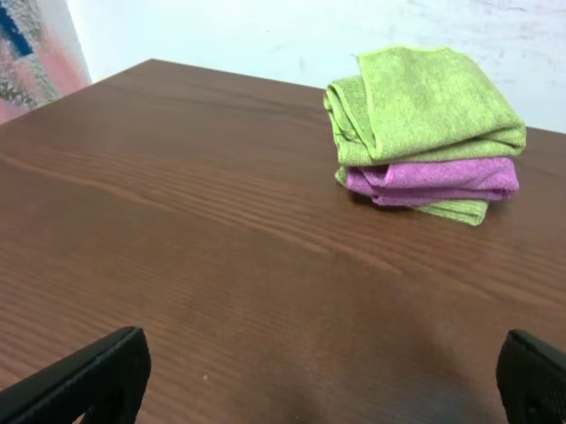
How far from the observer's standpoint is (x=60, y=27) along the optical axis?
796 mm

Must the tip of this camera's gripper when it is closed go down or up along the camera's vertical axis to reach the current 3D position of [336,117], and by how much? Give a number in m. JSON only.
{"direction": "up", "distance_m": 0.117}

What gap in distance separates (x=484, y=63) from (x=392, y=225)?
0.342 meters

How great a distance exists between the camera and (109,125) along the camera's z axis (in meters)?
0.524

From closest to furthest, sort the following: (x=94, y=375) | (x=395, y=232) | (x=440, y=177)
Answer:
(x=94, y=375), (x=440, y=177), (x=395, y=232)

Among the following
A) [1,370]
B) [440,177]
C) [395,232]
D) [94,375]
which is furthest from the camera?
[395,232]

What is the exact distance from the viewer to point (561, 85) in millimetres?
500

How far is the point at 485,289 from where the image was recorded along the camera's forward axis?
0.294 m

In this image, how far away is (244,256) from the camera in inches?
13.03

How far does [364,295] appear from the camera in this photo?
0.964ft

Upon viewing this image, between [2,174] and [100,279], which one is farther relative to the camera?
[2,174]

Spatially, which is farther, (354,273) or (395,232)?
(395,232)

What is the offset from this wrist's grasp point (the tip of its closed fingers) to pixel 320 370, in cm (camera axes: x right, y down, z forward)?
(1.6, 7.0, 15.3)

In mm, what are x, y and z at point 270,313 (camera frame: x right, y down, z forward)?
(-8, 75, 284)

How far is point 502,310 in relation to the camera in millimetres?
278

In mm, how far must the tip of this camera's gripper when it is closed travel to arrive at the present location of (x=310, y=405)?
160

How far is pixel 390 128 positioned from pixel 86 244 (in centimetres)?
27.6

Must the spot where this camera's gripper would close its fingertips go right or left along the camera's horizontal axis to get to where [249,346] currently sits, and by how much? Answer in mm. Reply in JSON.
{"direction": "left", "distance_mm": 31}

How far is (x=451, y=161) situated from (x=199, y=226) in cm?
23.0

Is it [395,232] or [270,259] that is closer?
[270,259]

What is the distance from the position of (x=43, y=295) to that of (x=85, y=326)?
2.04 inches

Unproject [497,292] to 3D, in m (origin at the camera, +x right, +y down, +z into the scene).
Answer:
(0.172, 0.065, 0.291)

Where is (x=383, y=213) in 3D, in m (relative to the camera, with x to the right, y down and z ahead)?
(0.100, 0.002, 0.371)

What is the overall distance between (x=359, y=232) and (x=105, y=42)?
0.717 m

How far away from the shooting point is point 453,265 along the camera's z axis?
0.316 metres

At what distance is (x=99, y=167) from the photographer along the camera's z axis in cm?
44.4

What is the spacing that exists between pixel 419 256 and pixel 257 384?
0.173 meters
